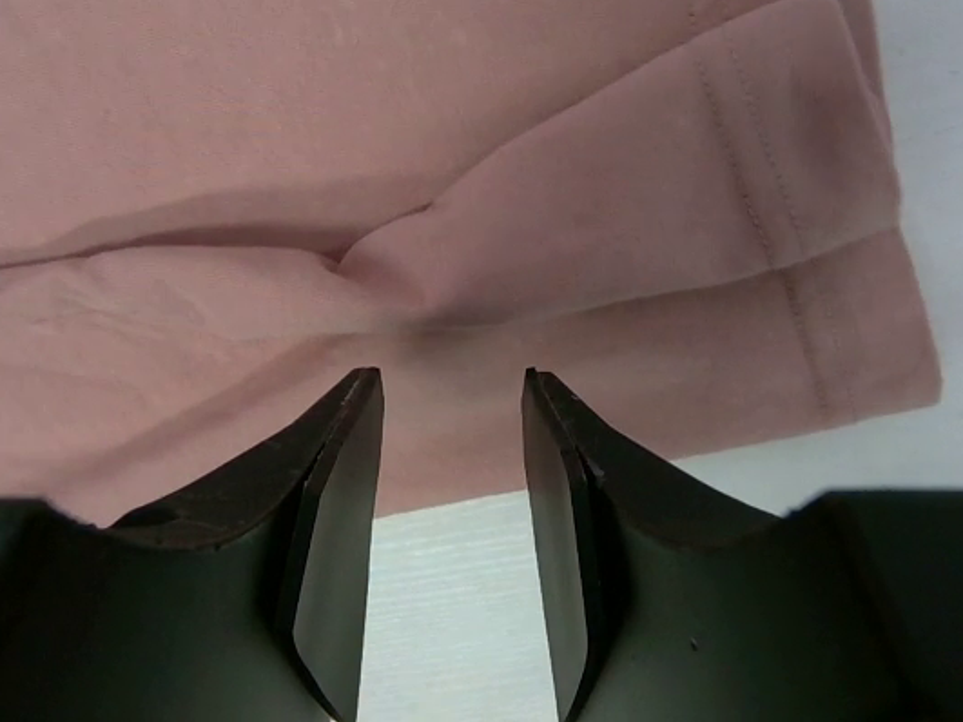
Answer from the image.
Query: Relative to the hem at x=782, y=216, is a rightward gripper move in the camera view a move away from or toward it?
Result: toward
Query: If the box drawn around the small fabric ridge at x=419, y=243 is expanded until it covers the hem at x=782, y=216 too, which vertical edge of the box stays where it was, the left or right one?
Result: left
